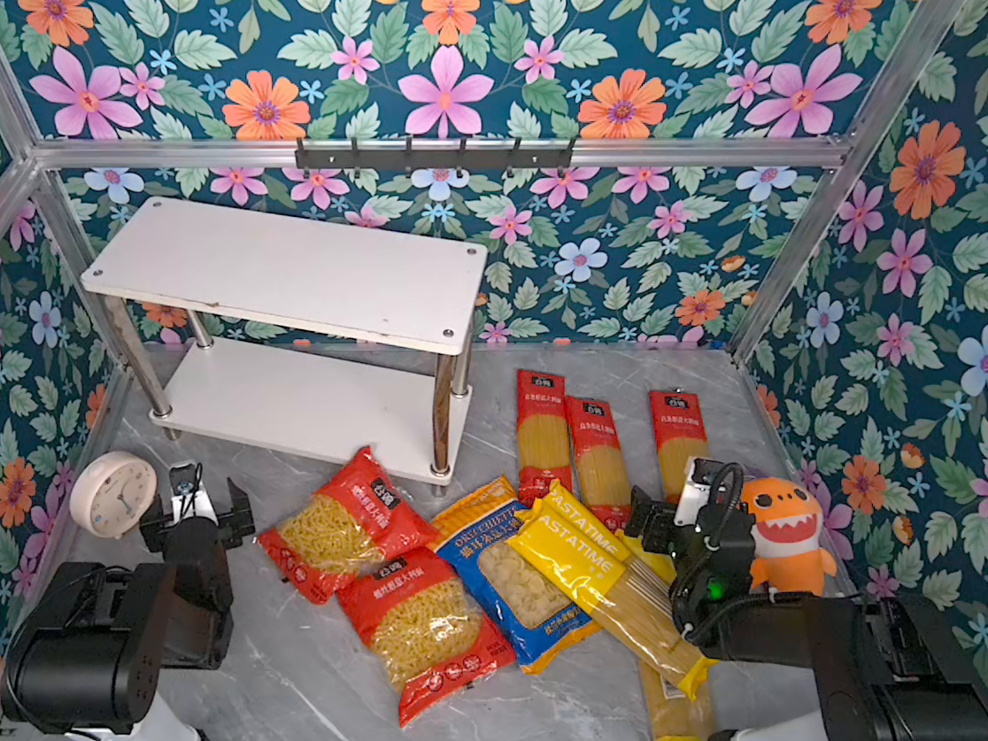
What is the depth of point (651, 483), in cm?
104.4
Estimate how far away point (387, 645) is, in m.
0.841
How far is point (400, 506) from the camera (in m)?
0.952
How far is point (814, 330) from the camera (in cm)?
106.9
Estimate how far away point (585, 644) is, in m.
0.874
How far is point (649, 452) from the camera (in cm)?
108.4
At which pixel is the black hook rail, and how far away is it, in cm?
(356, 157), 93.9 cm
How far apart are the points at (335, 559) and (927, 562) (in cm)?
78.8
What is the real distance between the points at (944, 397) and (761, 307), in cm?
38.4
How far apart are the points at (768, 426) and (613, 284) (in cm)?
38.0
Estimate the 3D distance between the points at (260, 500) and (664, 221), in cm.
79.7
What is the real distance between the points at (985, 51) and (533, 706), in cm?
94.8
